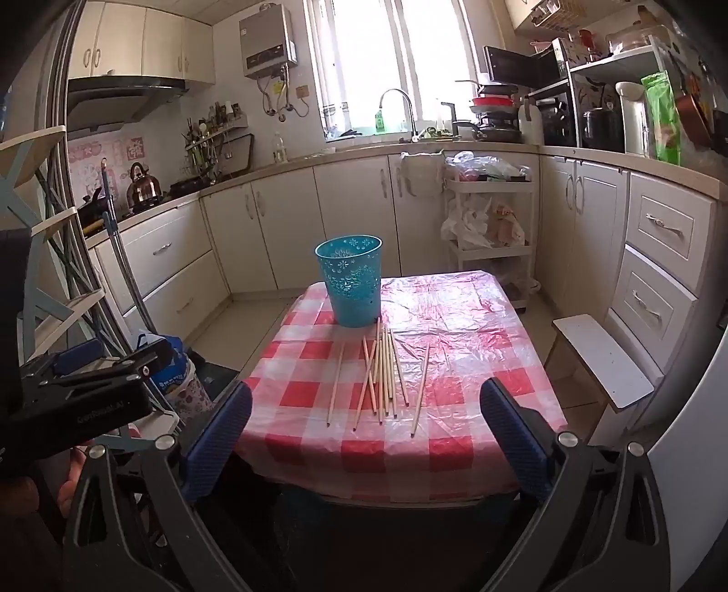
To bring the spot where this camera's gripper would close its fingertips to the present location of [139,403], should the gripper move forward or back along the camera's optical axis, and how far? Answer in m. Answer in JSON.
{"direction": "back", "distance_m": 0.037}

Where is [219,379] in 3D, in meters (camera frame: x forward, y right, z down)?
(1.068, -0.632, 0.320)

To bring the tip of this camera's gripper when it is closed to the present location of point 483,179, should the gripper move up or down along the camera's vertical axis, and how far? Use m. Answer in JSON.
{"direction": "up", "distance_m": 0.519}

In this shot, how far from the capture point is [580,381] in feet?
2.614

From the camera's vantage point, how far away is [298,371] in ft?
1.528

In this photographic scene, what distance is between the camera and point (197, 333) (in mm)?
1385

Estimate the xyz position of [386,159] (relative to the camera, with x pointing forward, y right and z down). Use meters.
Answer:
(1.166, 0.097, -0.671)

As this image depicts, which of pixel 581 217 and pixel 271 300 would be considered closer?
pixel 581 217

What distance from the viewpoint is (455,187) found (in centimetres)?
95.8

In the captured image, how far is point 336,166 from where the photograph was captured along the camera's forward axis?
121.8 centimetres

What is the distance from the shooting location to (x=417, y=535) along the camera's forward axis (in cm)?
50.1

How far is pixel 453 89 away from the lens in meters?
1.362

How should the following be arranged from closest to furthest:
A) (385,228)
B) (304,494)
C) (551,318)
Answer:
(304,494)
(551,318)
(385,228)

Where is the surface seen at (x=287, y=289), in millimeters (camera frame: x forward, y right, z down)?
(1624, -465, -94)

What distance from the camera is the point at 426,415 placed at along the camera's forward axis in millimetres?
350

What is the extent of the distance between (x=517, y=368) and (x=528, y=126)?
1.328 metres

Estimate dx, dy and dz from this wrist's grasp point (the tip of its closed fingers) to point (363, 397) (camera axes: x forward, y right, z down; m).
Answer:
(0.264, -0.005, 0.098)

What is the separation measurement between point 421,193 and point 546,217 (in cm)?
61.9

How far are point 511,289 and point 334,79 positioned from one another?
1.732 metres

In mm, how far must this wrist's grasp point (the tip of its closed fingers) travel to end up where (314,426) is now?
272

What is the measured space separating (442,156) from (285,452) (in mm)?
1135

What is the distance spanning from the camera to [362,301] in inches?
21.12

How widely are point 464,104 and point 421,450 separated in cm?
193.4

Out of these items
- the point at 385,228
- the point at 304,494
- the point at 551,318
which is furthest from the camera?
the point at 385,228

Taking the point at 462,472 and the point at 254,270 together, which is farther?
the point at 254,270

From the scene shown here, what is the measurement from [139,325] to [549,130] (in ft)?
7.382
